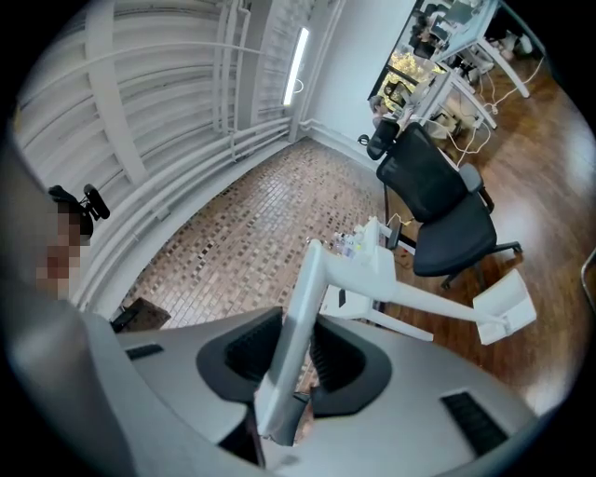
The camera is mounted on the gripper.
From the camera, how far is pixel (379, 212)?
[A] 1.25 m
[B] 2.20 m
Answer: B
From the camera, how far is pixel (232, 265)?
[A] 0.63 m
[B] 1.20 m
[C] 2.28 m
[D] 4.34 m
Answer: B
From the camera, how far is pixel (203, 284)?
[A] 3.66 m
[B] 1.96 m
[C] 1.05 m
[D] 6.83 m
Answer: C
From the camera, how far is pixel (361, 205)?
[A] 2.16 m
[B] 4.61 m
Answer: A
From the camera, how far is pixel (207, 197)?
[A] 2.29 m
[B] 1.52 m
Answer: B
From the camera, how far is pixel (305, 201)?
[A] 7.62 m
[B] 3.76 m
[C] 1.86 m
[D] 15.42 m
Answer: C
